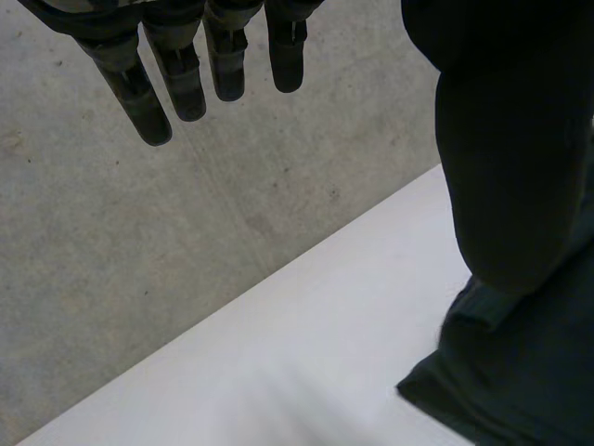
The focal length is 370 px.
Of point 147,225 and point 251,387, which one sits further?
point 147,225

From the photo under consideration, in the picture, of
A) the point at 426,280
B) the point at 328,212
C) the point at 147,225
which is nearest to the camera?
the point at 426,280

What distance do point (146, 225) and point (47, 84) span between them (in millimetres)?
264

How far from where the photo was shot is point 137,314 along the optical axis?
638 millimetres

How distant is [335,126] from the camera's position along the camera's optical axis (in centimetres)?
78.4

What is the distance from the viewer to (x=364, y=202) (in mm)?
825

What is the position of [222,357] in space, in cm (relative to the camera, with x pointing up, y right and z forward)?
(-18.4, -10.6, 51.1)

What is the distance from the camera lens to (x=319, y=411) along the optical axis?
1.084ft

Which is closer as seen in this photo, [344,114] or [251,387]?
[251,387]

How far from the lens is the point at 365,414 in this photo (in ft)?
0.99

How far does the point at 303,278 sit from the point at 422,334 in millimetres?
299

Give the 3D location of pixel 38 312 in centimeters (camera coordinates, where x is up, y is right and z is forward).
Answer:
(-13.8, -41.4, 57.5)

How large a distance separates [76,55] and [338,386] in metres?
0.62

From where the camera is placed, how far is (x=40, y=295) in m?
0.57

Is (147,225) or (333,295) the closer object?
(333,295)

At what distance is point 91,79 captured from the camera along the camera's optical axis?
1.932 ft

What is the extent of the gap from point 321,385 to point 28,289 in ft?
1.63

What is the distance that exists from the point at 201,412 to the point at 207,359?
116mm

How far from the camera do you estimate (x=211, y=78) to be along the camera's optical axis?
0.67 m

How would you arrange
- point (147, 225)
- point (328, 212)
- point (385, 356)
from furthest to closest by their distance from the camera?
point (328, 212), point (147, 225), point (385, 356)

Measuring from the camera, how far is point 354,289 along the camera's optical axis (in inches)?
20.03

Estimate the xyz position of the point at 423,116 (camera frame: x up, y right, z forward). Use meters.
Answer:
(0.267, 0.306, 0.884)

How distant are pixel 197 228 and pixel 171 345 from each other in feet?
0.70
